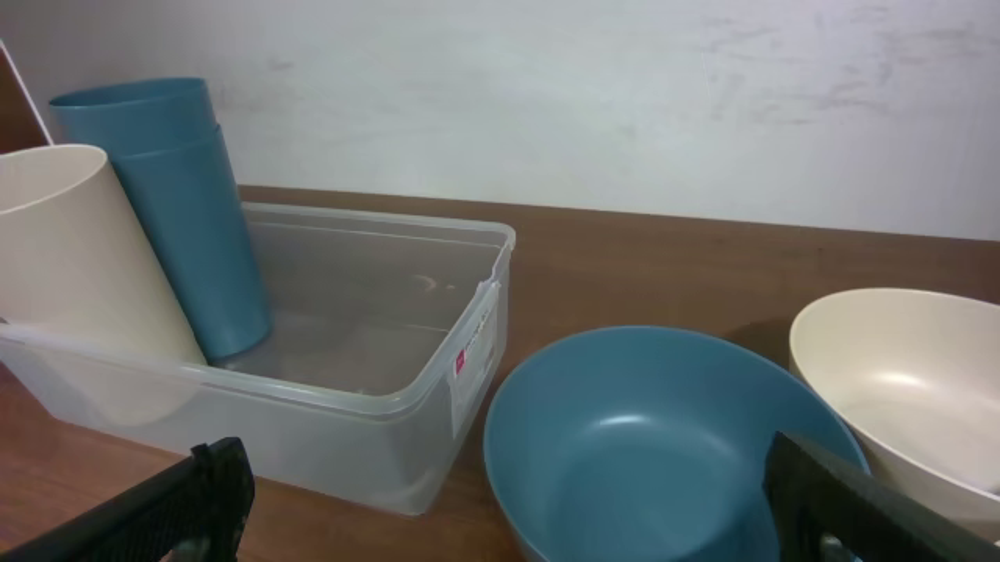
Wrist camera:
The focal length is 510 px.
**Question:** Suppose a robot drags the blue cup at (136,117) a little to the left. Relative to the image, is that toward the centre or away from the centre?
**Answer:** away from the centre

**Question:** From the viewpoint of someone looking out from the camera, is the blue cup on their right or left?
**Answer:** left

